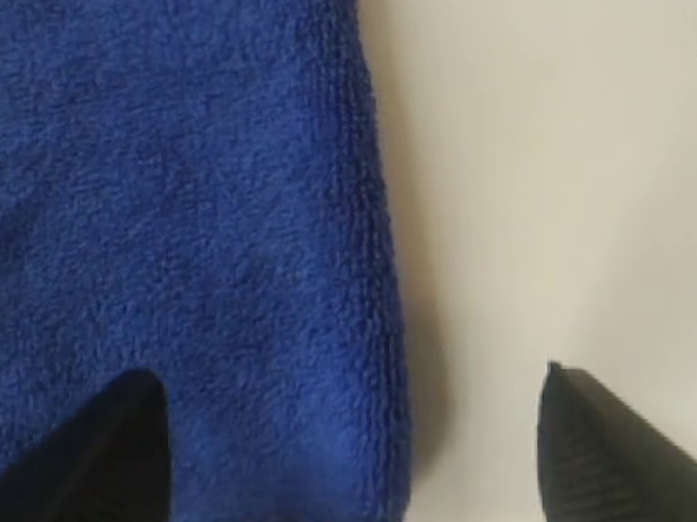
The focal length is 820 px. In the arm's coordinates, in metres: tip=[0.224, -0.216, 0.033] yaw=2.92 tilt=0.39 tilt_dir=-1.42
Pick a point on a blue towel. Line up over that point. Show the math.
Blue towel: at (95, 138)
Going straight down, the gripper lands at: (354, 423)
Offset right in the image ≈ -0.042 m
Offset up in the image ≈ 0.043 m
Image right, in the arm's axes = (cos(yaw), sin(yaw)) = (cos(2.92), sin(2.92)) = (-0.976, 0.220)
Image up, in the arm's axes = (-sin(yaw), cos(yaw)) = (-0.220, -0.976)
Move = offset right × image right + offset up × image up = -0.042 × (-0.976, 0.220) + 0.043 × (-0.220, -0.976) = (0.032, -0.051) m
New position = tip + move = (0.224, -0.216) + (0.032, -0.051) = (0.256, -0.267) m
Length of the move = √(0.032² + (-0.051)²) = 0.060 m
Lined up already (within 0.02 m)? 0.060 ≥ 0.02, so no
